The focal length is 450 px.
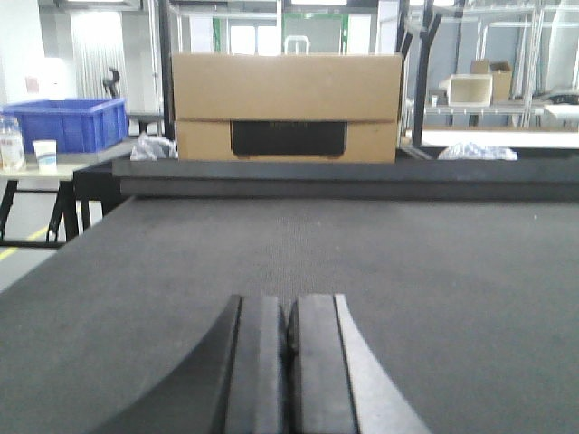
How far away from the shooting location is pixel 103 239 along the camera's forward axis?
0.70 meters

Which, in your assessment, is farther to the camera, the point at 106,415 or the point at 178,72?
the point at 178,72

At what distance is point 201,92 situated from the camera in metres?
0.88

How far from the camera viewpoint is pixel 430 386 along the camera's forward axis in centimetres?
36.7

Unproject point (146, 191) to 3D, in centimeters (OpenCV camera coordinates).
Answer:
(-27.2, -1.5, 91.3)

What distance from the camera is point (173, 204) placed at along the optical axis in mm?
876

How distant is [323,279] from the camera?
555 millimetres

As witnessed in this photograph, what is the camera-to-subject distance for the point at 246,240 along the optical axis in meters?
0.68

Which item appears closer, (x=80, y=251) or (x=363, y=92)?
(x=80, y=251)

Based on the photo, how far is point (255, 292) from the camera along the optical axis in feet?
1.71

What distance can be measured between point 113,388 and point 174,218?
454 mm

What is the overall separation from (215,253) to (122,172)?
0.37 metres

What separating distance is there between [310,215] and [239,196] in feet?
0.59

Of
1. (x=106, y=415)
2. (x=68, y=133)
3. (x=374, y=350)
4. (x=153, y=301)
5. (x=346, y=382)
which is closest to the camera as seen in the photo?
(x=346, y=382)

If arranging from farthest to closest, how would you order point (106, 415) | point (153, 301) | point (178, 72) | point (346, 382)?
point (178, 72) → point (153, 301) → point (106, 415) → point (346, 382)

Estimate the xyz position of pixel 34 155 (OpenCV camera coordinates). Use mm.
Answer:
(-788, -137, 1454)

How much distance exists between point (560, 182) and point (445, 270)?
496mm

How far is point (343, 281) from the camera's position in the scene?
549mm

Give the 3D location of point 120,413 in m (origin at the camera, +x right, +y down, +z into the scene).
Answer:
(-0.025, 0.034, 0.071)

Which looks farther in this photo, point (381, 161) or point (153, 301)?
point (381, 161)

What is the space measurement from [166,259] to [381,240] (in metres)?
0.32

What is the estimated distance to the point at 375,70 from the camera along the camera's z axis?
0.89m

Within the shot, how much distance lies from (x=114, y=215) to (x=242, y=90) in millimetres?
339
